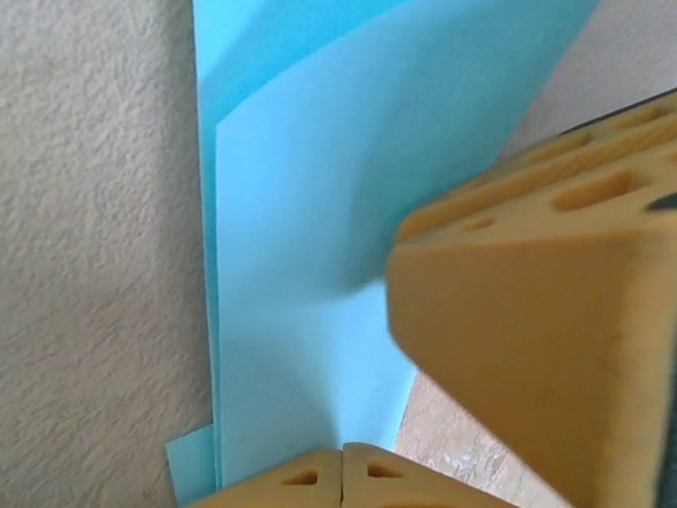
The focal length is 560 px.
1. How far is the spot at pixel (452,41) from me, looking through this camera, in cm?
9.0 centimetres.
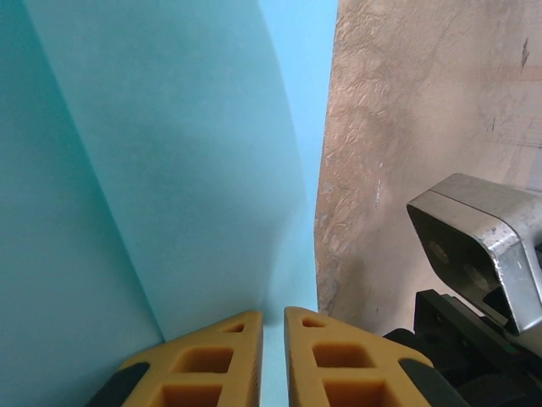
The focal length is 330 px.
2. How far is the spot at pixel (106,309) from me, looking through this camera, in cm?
6.1 centimetres.
